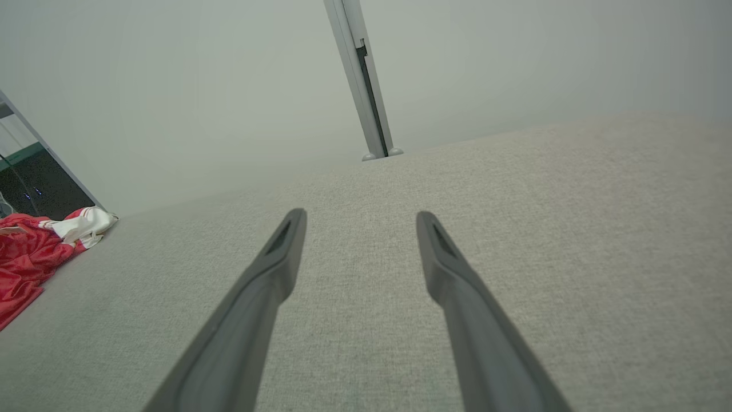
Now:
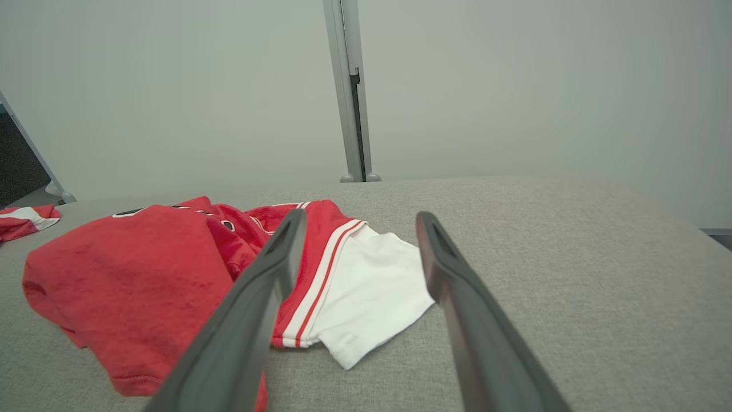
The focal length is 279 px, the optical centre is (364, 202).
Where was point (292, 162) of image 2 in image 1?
[311, 150]
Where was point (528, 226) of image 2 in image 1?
[575, 174]
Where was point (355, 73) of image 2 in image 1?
[361, 45]
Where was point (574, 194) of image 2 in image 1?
[623, 132]
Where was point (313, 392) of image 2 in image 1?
[360, 376]
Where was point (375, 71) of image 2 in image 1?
[381, 39]
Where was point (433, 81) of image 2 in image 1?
[445, 38]
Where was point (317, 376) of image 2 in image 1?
[363, 359]
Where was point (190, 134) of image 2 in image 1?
[210, 138]
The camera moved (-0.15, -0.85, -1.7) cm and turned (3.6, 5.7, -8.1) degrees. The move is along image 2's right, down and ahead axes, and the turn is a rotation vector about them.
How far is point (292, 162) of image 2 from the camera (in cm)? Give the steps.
In image 1: (311, 150)
Lens distortion: small
With the camera's turn undone = (311, 150) rotated by (-3.6, -5.7, 8.1) degrees = (289, 158)
Disparity in y = 158 - 162 = -4 px, too small to triangulate
Estimated depth: about 75.4 cm
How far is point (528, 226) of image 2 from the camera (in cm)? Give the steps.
In image 1: (575, 174)
Lens distortion: small
With the camera's turn undone = (575, 174) rotated by (-3.6, -5.7, 8.1) degrees = (535, 219)
Disparity in x = 535 - 528 = 7 px, too small to triangulate
Estimated depth: about 30.4 cm
